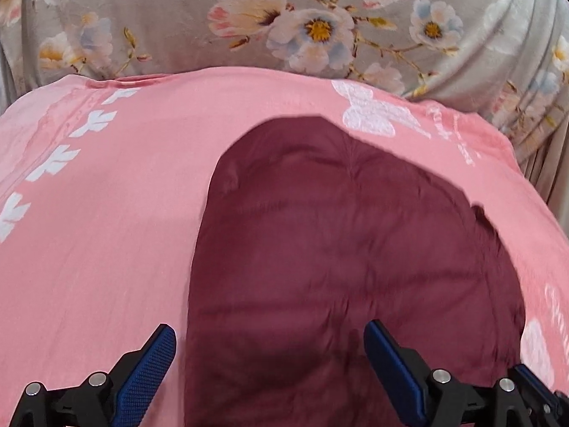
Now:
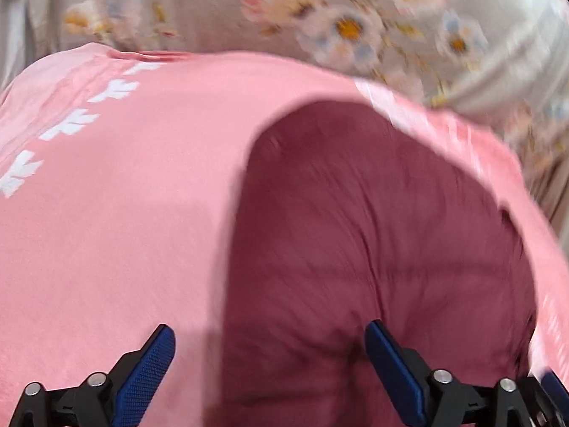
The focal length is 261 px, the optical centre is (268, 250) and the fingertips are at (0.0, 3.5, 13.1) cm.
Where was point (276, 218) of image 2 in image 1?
[231, 252]
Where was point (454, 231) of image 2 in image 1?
[419, 243]
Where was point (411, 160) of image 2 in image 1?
[368, 177]
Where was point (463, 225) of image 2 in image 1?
[431, 234]
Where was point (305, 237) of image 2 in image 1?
[255, 271]
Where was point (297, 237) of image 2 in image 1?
[248, 272]
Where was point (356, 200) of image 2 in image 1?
[305, 227]
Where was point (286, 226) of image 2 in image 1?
[238, 260]
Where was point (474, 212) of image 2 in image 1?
[439, 220]
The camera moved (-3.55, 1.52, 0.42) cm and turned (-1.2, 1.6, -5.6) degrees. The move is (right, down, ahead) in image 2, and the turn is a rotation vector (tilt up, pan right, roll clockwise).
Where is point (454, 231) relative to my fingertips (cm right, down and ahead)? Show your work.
Same point in image 1: (419, 243)
Lens distortion: too large to triangulate
Estimated depth ≈ 14.1 cm
Right of the camera ≈ 12.4 cm
Down from the camera ≈ -1.3 cm
From the fingertips = (right, down, depth) - fingertips = (12.4, -1.3, 14.1) - (0.0, 3.5, 13.1) = (12.4, -4.8, 1.0) cm
Is that point where the fingertips would close? no
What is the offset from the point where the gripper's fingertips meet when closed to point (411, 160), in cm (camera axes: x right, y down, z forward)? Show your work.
Same point in image 1: (368, 177)
Lens distortion: too large to triangulate
Estimated depth ≈ 16.2 cm
Right of the camera ≈ 10.5 cm
Down from the camera ≈ -6.6 cm
From the fingertips = (right, down, depth) - fingertips = (10.5, -6.6, 16.2) - (0.0, 3.5, 13.1) = (10.5, -10.1, 3.1) cm
Is that point where the fingertips would close? no
